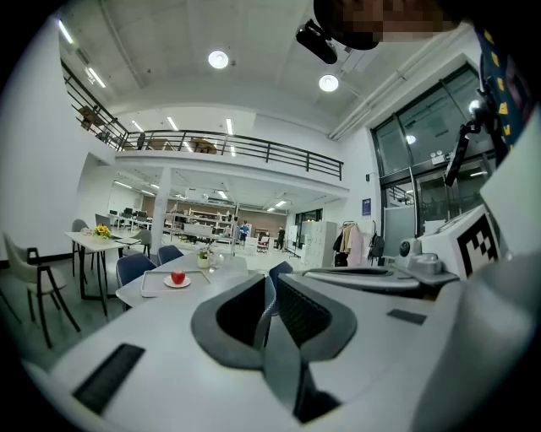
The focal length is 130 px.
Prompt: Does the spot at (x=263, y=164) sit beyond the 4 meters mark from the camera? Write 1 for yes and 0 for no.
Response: 0

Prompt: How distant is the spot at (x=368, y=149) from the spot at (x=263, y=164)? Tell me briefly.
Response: Roughly 3.13 meters in a straight line.

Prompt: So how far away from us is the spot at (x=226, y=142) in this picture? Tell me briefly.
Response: 3.28 meters, roughly.

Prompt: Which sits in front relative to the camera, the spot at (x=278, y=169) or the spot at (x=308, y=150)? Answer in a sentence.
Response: The closer one is the spot at (x=278, y=169).

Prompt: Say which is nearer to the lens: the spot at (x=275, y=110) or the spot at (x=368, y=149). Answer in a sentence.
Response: The closer one is the spot at (x=368, y=149).

